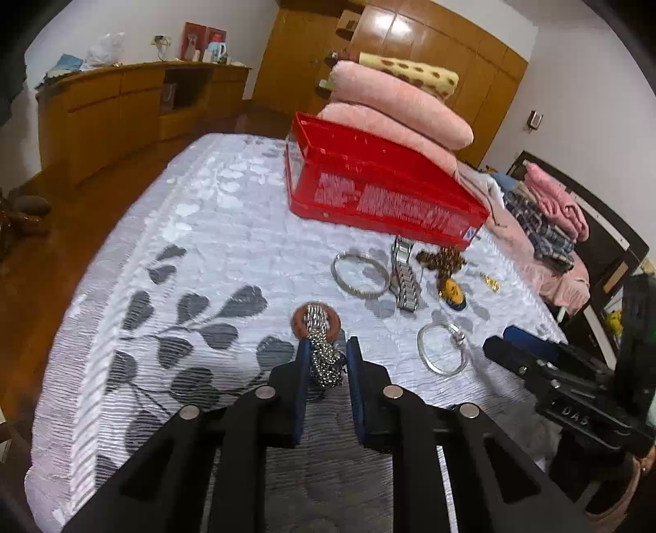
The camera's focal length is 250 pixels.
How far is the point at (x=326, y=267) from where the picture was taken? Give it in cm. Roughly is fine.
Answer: about 20 centimeters
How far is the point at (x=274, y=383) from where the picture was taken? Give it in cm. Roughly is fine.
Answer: about 8 centimeters
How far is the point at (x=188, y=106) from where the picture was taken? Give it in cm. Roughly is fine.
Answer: about 151 centimeters
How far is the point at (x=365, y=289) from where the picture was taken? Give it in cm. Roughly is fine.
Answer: about 19 centimeters
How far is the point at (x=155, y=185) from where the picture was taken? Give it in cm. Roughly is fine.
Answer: about 21 centimeters
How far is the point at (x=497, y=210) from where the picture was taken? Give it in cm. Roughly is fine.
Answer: about 87 centimeters
